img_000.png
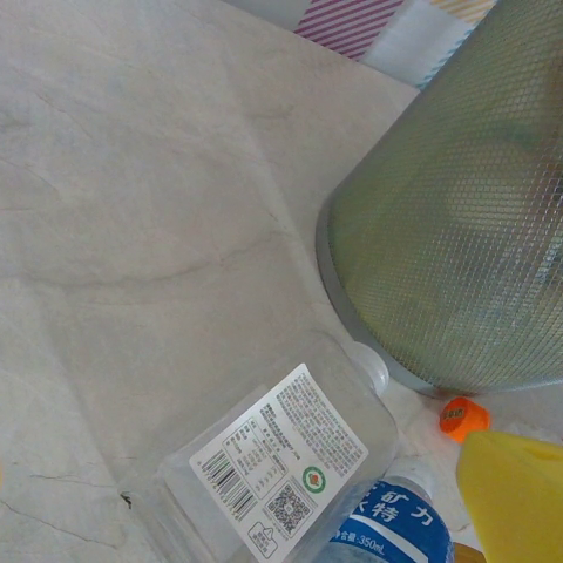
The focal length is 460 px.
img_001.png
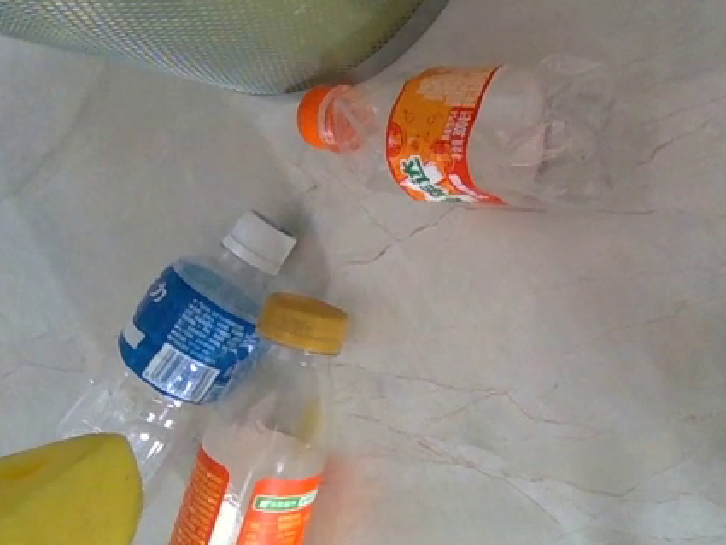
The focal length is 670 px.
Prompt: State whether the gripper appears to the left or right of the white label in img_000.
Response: left

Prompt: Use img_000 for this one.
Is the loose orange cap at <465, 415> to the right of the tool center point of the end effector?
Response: Yes

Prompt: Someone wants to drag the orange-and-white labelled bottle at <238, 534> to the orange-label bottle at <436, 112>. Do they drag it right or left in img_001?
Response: right

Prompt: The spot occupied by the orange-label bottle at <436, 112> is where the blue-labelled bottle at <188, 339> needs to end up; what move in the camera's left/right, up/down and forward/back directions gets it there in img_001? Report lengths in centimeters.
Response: 11.5 right, 9.6 up, 4.8 back

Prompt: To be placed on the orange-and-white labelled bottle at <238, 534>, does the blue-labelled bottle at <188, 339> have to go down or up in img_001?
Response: down

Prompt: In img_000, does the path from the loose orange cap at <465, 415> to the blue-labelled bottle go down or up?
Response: down

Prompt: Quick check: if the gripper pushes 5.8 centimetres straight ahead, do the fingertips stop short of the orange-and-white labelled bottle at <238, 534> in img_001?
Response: Yes

